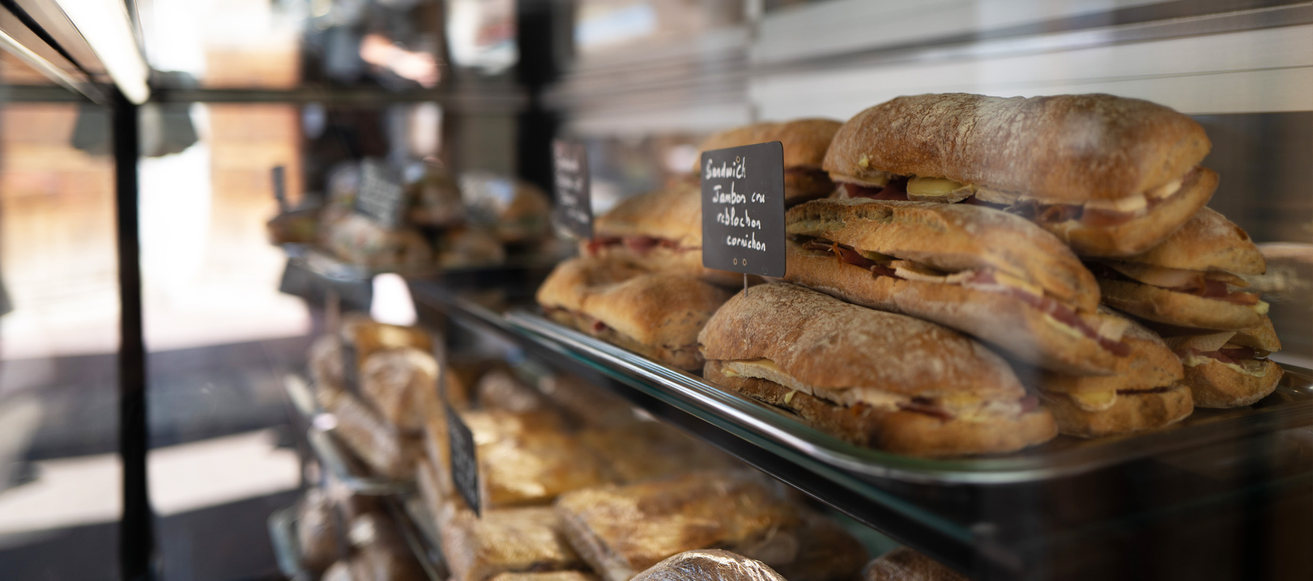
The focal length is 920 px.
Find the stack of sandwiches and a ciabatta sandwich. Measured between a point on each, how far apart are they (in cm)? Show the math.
Stack of sandwiches: pixel (964, 267), depth ≈ 48.4 cm
Ciabatta sandwich: pixel (1035, 162), depth ≈ 48.6 cm
Offset in the image plane ≈ 6.7 cm
Depth offset = 48.6 - 48.4 = 0.2 cm
Straight-line distance = √(offset in the image plane² + depth offset²) = √(6.7² + 0.2²) = 6.7 cm
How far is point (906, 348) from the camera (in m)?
0.472
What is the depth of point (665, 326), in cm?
69.3
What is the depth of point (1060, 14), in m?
0.706
